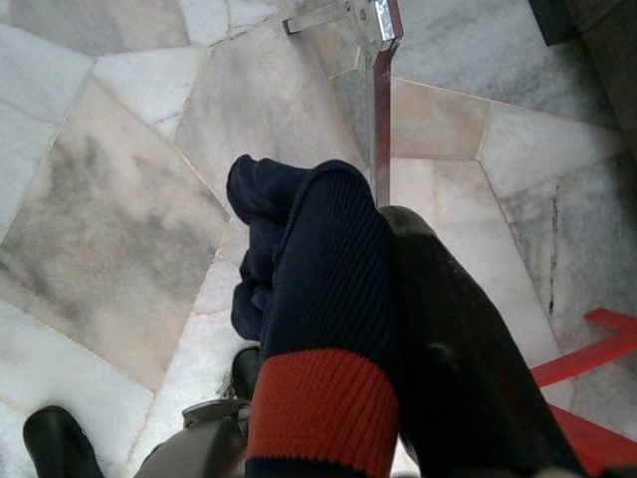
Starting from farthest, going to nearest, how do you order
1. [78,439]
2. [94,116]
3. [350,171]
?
[94,116], [78,439], [350,171]

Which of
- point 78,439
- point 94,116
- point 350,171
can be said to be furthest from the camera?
point 94,116

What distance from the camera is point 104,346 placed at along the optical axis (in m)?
0.619

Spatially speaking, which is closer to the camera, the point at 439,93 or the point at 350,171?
the point at 350,171

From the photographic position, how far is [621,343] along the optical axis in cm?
57.4

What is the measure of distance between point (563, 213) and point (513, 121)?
0.191 meters

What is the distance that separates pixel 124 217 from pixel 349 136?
397mm

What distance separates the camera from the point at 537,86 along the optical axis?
74.7 centimetres

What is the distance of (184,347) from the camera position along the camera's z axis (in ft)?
2.065

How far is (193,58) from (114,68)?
132 mm

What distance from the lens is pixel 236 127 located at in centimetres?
67.7

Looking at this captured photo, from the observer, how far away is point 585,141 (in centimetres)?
74.7

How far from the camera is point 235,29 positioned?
696mm

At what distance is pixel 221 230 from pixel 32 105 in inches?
14.83

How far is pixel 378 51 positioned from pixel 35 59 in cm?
61.5

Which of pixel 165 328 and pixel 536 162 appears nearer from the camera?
pixel 165 328

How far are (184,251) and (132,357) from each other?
0.181 m

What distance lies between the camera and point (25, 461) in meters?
0.593

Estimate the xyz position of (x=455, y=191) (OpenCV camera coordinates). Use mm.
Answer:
(238, -75, 709)

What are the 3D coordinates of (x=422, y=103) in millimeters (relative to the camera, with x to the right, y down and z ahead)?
(183, -235, 718)

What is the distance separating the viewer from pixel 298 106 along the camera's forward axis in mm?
689

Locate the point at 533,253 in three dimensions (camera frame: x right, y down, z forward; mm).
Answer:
(380, 35, 713)
